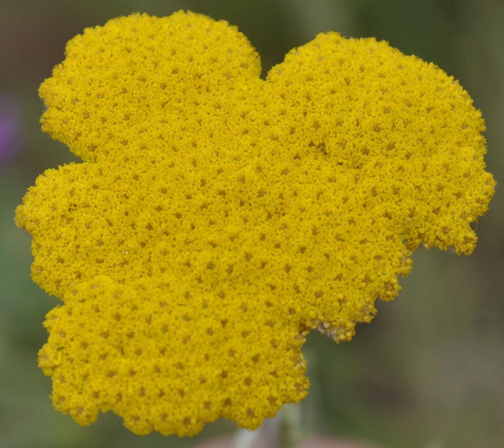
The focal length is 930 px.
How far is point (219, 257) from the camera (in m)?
0.126
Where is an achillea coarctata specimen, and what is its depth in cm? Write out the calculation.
Location: (234, 210)
Opposite edges: (45, 324), (453, 80)
Span in the image = √((453 - 45)² + (324 - 80)²) = 475 px
Actual span ≈ 6.6 cm
Depth = focal length × actual span / span in the image = 930 × 6.6 / 475 = 12.9 cm
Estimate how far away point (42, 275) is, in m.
0.128
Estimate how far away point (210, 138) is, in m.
0.133
